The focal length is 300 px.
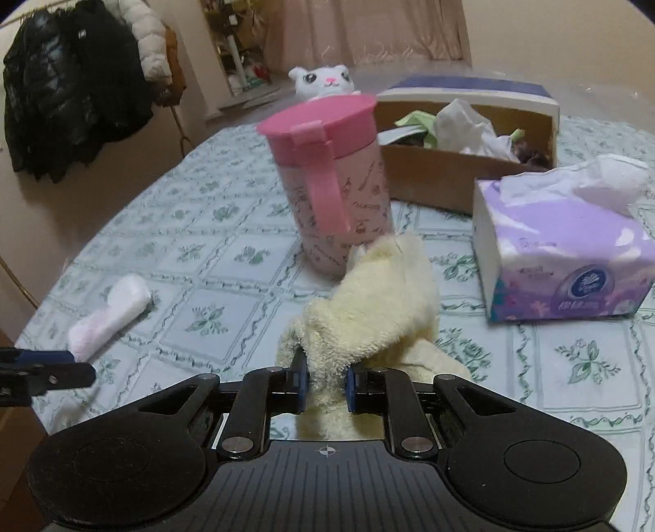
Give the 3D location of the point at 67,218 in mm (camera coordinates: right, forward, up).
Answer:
(-1132, 952, 283)

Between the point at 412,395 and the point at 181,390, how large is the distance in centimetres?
6.6

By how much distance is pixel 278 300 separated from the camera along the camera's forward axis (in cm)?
25.9

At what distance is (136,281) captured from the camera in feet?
0.93

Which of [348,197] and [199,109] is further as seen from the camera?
[199,109]

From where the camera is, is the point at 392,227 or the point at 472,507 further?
the point at 392,227

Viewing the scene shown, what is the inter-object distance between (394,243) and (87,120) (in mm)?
1058

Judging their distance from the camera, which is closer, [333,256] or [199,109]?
[333,256]

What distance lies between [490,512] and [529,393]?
14.7cm

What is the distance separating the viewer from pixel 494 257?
0.544 ft

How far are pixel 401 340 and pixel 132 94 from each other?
1.20m

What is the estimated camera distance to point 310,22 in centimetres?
155.0

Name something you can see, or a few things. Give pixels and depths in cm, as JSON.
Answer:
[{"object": "pink jug", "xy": [334, 179], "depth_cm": 19.1}, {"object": "plush", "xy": [321, 81], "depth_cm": 49.9}, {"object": "tissue box", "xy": [561, 261], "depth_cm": 14.0}, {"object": "yellow cloth", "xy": [369, 307], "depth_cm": 13.2}]

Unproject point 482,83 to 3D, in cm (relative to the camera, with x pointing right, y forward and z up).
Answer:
(34.1, 50.0, 43.7)

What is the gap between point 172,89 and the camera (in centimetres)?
98.0

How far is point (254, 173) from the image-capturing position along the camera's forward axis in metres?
0.49

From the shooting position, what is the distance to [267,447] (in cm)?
5.7

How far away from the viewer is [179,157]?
1.49 metres
